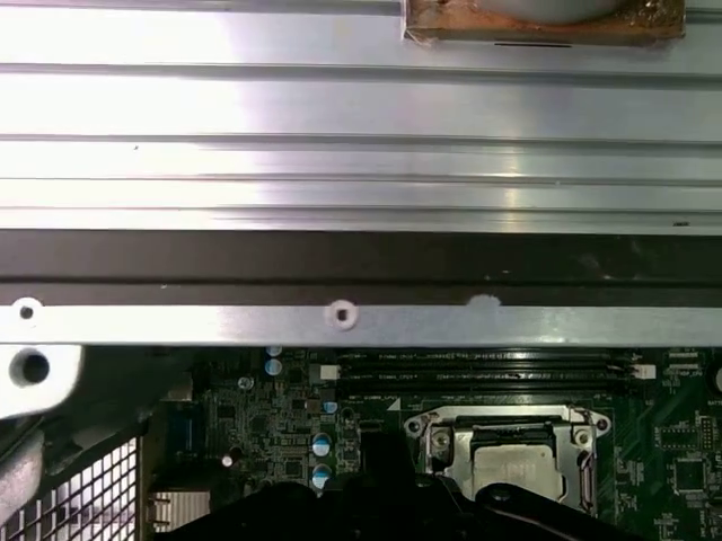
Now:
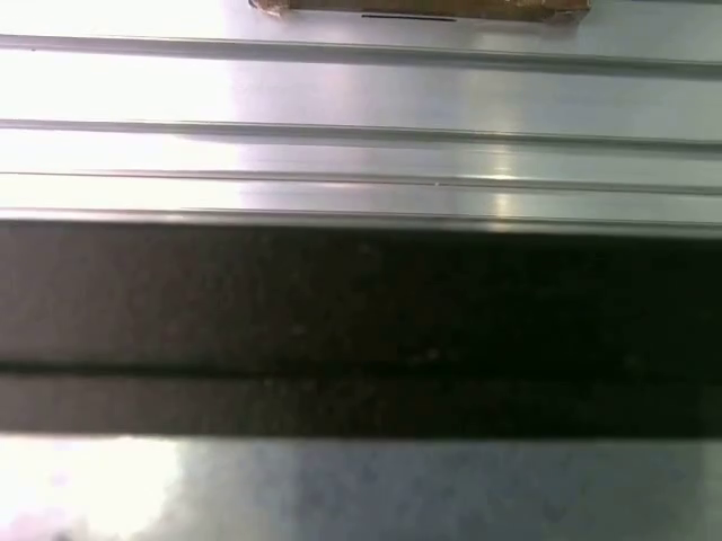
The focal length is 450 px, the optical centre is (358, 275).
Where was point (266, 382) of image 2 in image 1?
hidden
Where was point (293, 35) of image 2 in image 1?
[441, 62]
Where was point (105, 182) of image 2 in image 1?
[290, 184]
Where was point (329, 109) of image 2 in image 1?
[470, 123]
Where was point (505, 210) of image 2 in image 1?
[609, 203]
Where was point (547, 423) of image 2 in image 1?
hidden
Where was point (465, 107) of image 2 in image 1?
[578, 119]
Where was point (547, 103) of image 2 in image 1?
[644, 114]
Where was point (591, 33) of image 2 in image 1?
[682, 54]
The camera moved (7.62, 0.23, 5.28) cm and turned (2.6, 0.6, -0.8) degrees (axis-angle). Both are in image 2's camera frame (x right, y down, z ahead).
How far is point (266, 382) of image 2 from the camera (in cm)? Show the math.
In image 1: hidden, so can't triangulate
Depth by eye ≈ 19.2 cm
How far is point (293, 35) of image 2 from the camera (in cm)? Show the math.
In image 1: (441, 62)
Lens distortion: small
With the camera's turn undone = (441, 62) rotated by (-2.6, -0.6, 0.8) degrees = (437, 88)
Parallax in x = 437 - 293 = 144 px
Pixels from centre = 437 - 358 = 79 px
Depth = (focal length · move right - pixels from centre · move ahead) / parallax = (450 · 7.62 - 79 · 5.28) / 144 = (3429 - 417.12) / 144 = 3011.88 / 144 = 20.9 cm
